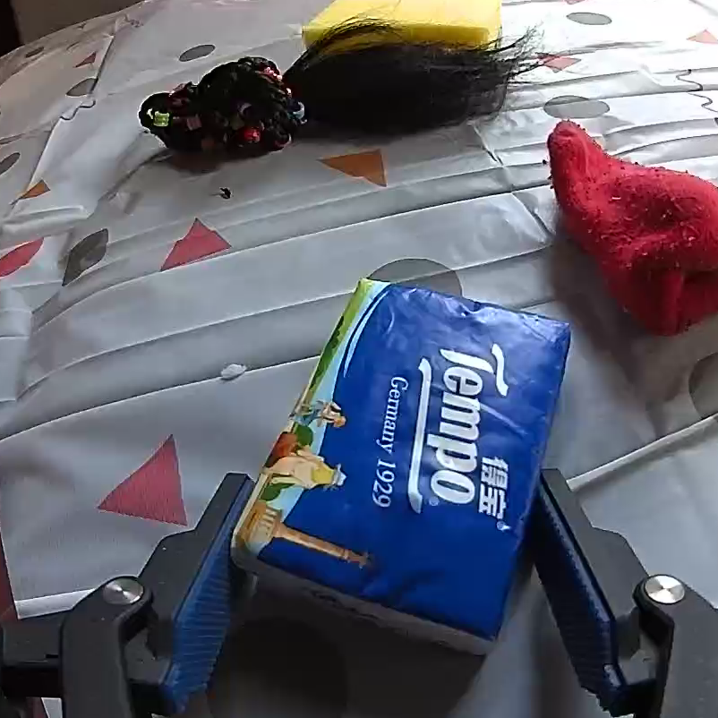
[request] Rebuilding this photo as paper cutout layers, should the yellow sponge be placed in front of the blue Tempo tissue pack?
[reply] no
[request] A gripper sweeps horizontally across the image from the right edge to the left edge. Which does it pass first, the red sock near x=678, y=258 or the yellow sponge?
[reply] the red sock
[request] If they were matching objects, which would take up more pixels in this wrist-camera shot, the yellow sponge or the red sock near x=678, y=258?
[reply] the red sock
[request] If a robot misplaced the blue Tempo tissue pack onto the red sock near x=678, y=258's location, which direction in the image fixes it, right or left?
[reply] left
